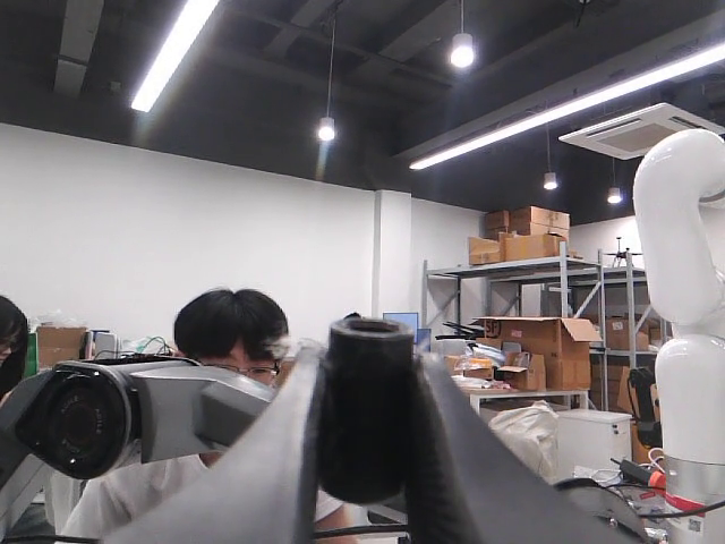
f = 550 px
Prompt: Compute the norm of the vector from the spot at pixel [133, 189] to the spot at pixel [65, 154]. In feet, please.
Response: 1.5

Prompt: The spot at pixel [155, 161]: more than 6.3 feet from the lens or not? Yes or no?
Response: yes

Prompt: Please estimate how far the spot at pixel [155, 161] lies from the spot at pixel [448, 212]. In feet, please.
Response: 8.6

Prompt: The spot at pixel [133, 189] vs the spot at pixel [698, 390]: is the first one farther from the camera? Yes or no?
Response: yes

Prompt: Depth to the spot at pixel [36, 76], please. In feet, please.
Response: 11.7

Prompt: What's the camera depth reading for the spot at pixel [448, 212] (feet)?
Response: 17.0

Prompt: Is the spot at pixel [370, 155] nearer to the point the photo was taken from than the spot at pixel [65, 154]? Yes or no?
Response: no

